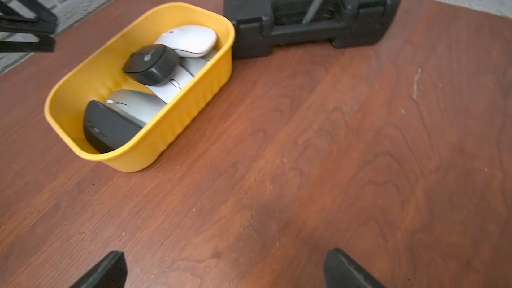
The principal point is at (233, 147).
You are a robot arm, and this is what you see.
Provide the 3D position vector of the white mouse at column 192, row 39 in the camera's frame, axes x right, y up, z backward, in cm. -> -5.0, 14.1, -30.2
